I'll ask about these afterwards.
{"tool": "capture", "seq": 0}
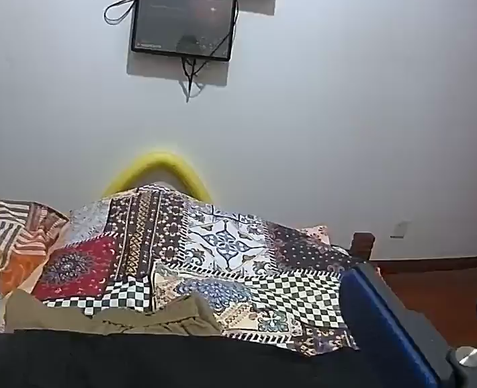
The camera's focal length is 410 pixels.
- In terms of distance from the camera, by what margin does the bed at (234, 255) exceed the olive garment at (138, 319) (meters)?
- 0.28m
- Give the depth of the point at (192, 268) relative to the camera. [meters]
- 0.82m
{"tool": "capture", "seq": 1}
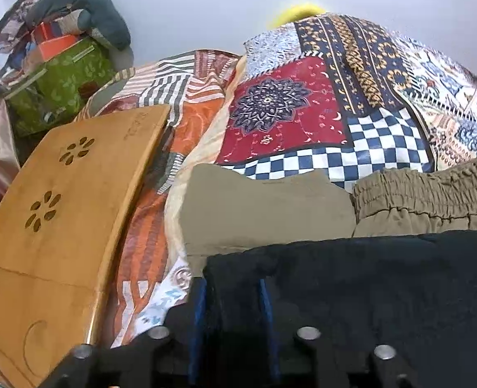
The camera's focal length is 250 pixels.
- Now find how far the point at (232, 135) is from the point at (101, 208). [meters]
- 0.19m
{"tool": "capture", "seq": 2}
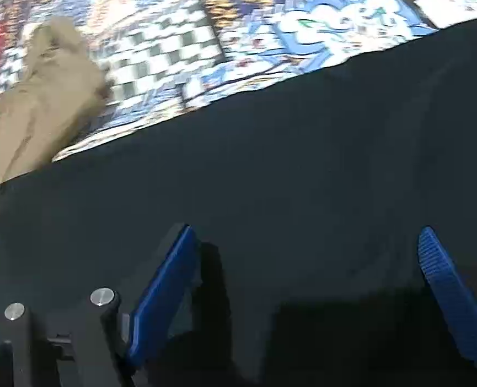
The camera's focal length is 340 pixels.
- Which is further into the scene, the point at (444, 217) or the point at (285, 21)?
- the point at (285, 21)
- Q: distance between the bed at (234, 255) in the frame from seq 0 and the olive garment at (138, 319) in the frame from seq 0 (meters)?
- 0.32m
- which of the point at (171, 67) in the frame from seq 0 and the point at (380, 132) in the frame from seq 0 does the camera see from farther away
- the point at (380, 132) in the frame from seq 0
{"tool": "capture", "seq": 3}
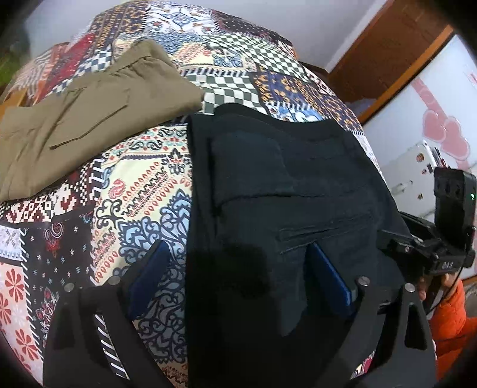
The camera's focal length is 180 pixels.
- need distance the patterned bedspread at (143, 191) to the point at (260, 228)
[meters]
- 0.10m
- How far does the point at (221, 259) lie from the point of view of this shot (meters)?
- 0.10m
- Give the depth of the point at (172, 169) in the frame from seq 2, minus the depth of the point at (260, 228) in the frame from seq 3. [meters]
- 0.07m
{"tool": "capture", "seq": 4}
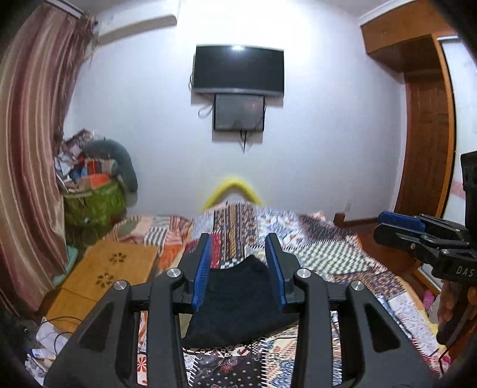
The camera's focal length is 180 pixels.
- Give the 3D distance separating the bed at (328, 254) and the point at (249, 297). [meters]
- 0.37m
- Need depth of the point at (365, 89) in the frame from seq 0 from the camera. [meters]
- 1.80m
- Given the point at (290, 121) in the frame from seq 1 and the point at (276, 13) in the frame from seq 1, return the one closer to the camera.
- the point at (290, 121) in the frame from seq 1
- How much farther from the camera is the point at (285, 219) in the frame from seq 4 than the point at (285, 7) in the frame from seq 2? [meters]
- 0.56m
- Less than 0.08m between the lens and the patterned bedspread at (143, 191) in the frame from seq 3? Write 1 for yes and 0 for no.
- 0
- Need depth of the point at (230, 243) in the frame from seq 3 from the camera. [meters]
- 0.10m
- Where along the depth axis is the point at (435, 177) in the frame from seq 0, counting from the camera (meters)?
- 2.04m
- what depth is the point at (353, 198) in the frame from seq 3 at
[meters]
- 0.14m
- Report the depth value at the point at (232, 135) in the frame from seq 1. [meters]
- 0.33m
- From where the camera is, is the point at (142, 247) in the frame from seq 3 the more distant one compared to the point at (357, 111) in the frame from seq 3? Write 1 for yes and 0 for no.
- 0
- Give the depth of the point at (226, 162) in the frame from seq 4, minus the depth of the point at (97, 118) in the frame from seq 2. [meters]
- 1.26m
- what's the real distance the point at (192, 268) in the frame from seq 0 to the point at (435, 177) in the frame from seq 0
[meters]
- 1.69m
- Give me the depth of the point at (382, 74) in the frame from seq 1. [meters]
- 0.30m
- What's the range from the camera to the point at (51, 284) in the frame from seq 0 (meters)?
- 0.73m
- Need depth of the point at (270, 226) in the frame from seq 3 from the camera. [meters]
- 0.11m
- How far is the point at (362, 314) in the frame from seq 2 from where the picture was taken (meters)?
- 0.12m
